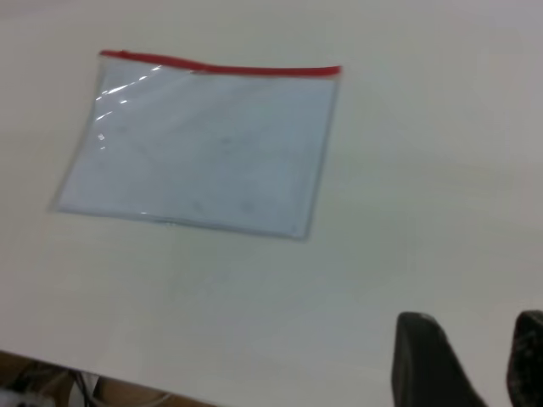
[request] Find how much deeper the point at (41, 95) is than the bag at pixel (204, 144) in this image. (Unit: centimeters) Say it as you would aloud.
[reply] ten centimetres
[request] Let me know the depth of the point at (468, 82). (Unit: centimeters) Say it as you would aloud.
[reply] fifty-eight centimetres
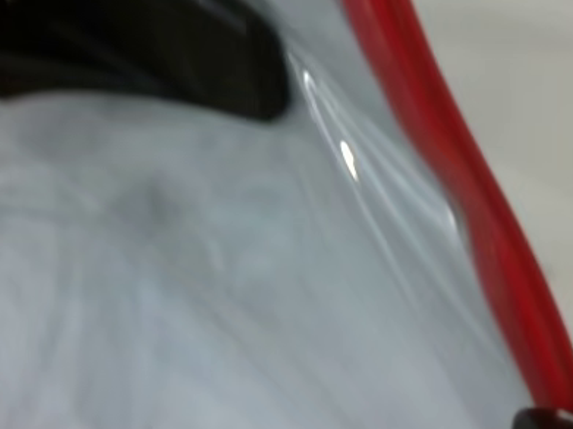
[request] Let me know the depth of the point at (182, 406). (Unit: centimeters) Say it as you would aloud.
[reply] thirty-six centimetres
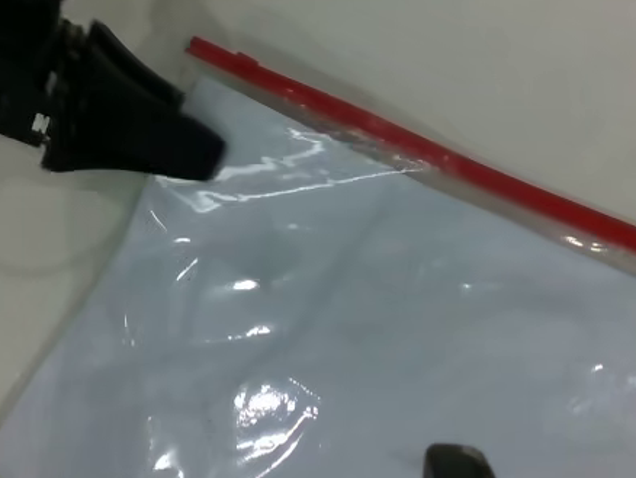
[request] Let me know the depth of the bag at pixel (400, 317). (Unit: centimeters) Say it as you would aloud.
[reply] thirty-five centimetres
